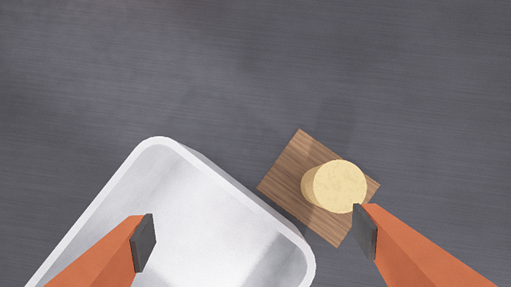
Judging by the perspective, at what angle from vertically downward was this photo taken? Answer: 8°
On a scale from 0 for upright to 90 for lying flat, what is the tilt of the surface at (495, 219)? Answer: 90°
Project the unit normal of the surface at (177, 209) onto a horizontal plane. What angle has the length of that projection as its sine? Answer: 0°
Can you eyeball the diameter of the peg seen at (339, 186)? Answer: 29 mm
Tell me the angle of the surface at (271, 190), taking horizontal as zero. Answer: 0°
